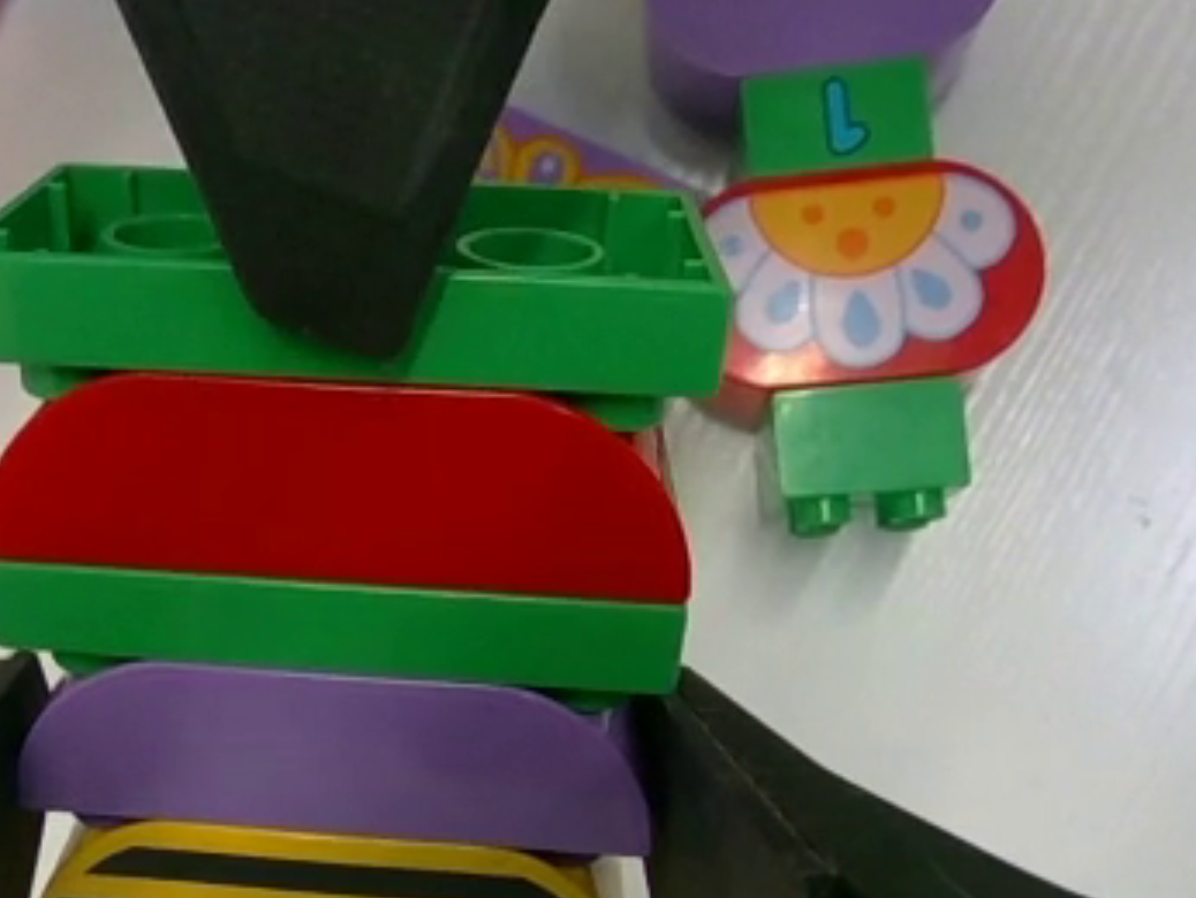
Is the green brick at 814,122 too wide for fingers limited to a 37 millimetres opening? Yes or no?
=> No.
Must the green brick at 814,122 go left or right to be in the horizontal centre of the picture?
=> left
